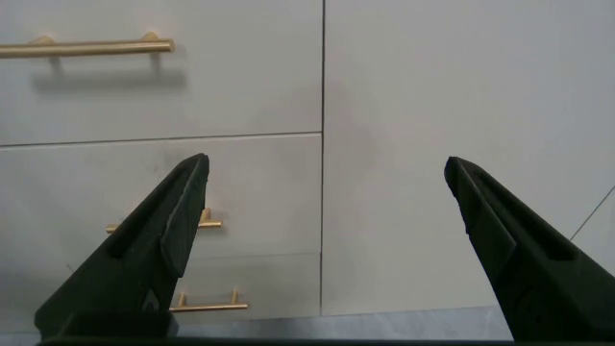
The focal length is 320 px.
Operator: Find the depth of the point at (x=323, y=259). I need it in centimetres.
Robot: Around 51.0 centimetres.
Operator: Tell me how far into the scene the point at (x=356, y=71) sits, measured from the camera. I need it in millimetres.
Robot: Around 293 millimetres.
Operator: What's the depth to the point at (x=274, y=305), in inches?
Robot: Around 24.4 inches.
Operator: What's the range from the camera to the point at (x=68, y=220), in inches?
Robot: Around 16.6 inches.
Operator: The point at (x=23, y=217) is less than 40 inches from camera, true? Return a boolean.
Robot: True
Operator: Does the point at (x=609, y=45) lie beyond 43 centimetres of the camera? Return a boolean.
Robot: False
